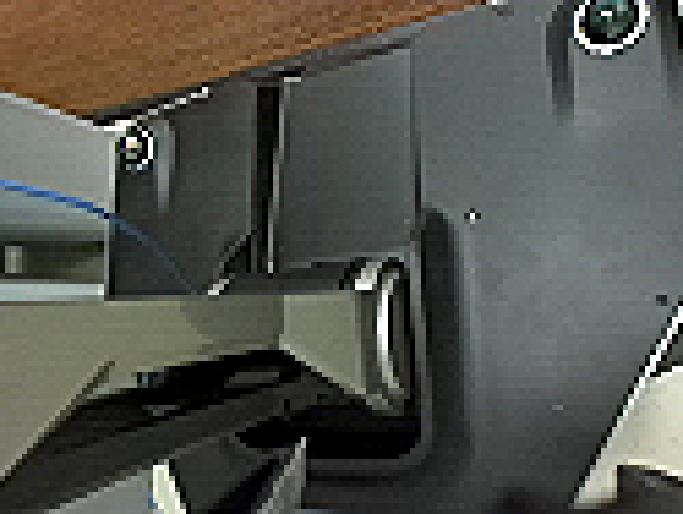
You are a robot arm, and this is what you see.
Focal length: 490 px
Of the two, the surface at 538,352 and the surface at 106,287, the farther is the surface at 106,287.
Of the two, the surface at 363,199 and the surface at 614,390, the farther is the surface at 363,199.
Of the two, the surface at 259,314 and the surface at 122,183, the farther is the surface at 122,183.
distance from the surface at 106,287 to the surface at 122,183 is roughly one hundred twenty-nine millimetres
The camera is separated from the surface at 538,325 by three hundred seventy-seven millimetres.
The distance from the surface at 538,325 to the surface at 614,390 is seventy millimetres.
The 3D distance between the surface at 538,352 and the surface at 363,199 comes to two hundred thirty millimetres.
